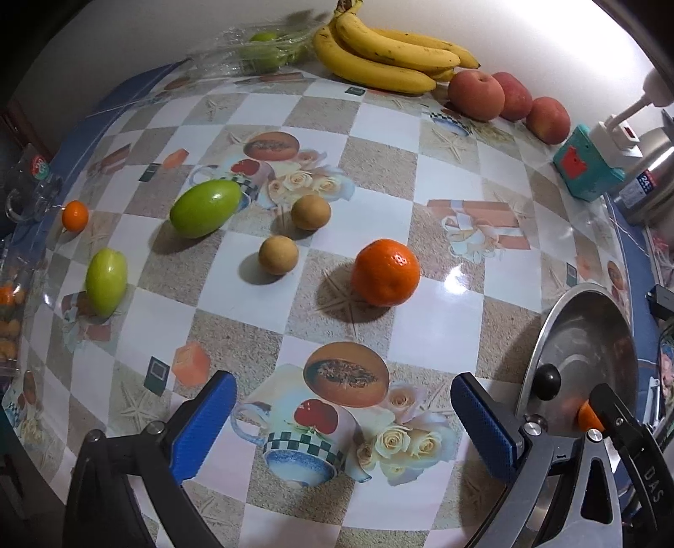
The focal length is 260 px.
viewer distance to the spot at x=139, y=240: 171 millimeters.
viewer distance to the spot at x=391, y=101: 228 millimeters.
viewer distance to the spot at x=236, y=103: 218 millimeters.
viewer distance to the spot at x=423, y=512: 129 millimeters.
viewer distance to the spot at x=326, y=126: 209 millimeters.
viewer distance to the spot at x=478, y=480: 136 millimeters.
